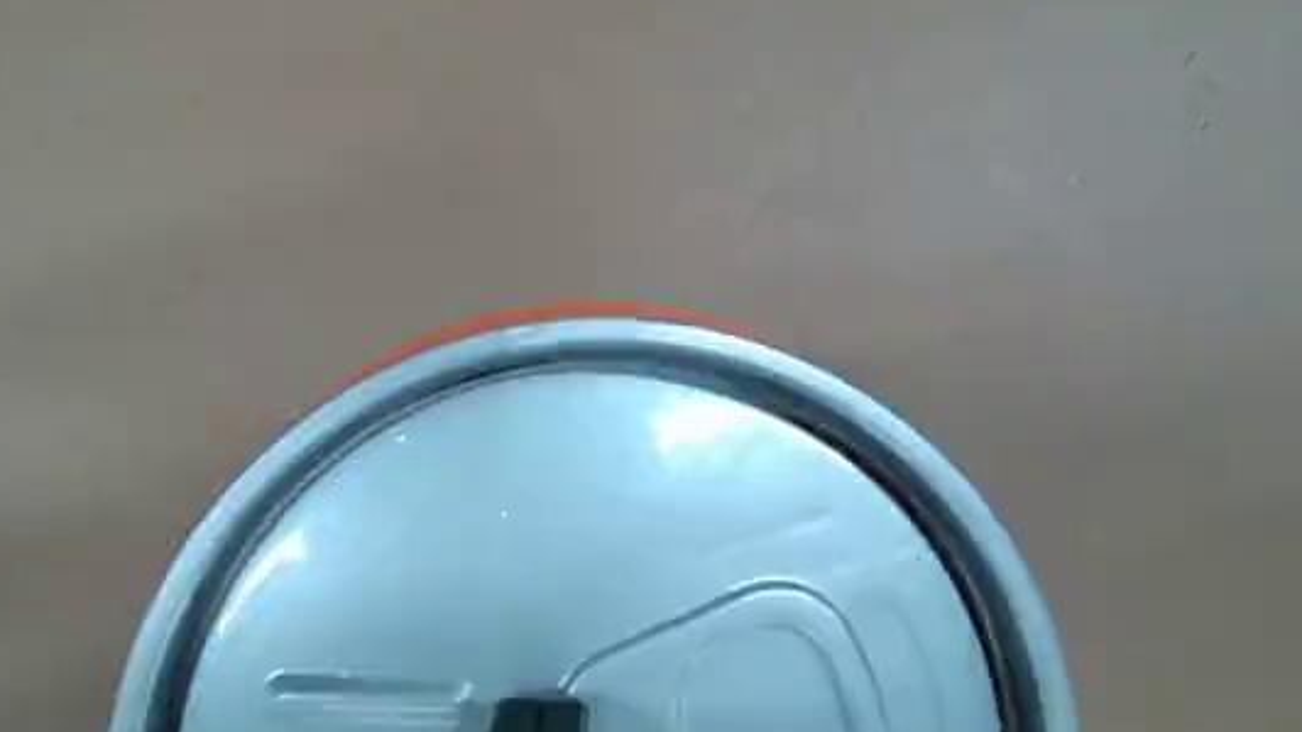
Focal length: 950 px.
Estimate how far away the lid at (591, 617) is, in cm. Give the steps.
Physical size: about 14.0 cm
Edge pixels: (159, 601), (981, 632)
Size in pixels = sqrt((981 - 159)^2 + (632 - 601)^2) = 823 px
Distance = focal length * physical size / size in pixels = 950 * 14.0 / 823 = 16.2 cm
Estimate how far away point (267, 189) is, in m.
0.36
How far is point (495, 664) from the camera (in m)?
0.16
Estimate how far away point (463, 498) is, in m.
0.16
